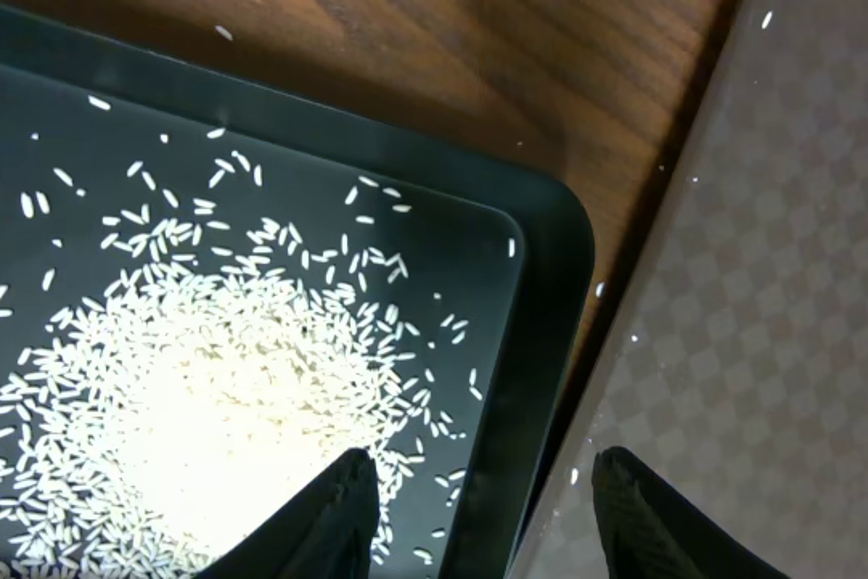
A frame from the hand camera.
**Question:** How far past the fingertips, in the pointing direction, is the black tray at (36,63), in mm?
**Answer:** About 97 mm

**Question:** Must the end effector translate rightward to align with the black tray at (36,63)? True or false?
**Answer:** False

